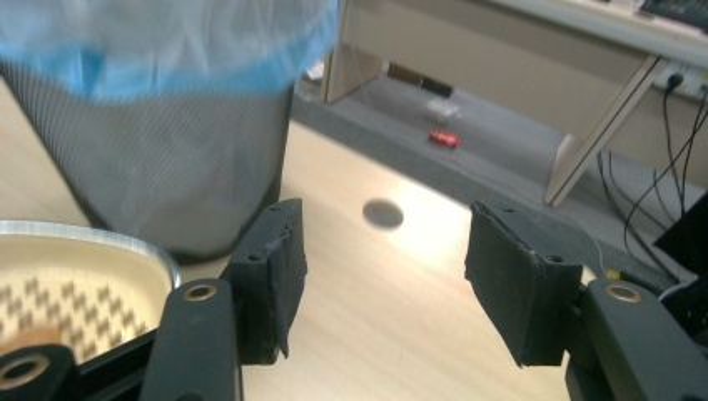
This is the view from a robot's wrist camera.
closer to camera (the bin at pixel (157, 167) vs the red can at pixel (445, 139)):
the bin
closer to camera (the spot at pixel (488, 37) vs the spot at pixel (69, 341)):
the spot at pixel (69, 341)
closer to camera (the spot at pixel (74, 328) vs the spot at pixel (531, 17)):
the spot at pixel (74, 328)
closer to camera (the spot at pixel (50, 229) vs the spot at pixel (207, 141)):
the spot at pixel (50, 229)
depth of the spot at pixel (485, 171):
1643 mm
3D distance between the red can at pixel (445, 139) and the bin at pixel (157, 167):
1593 mm
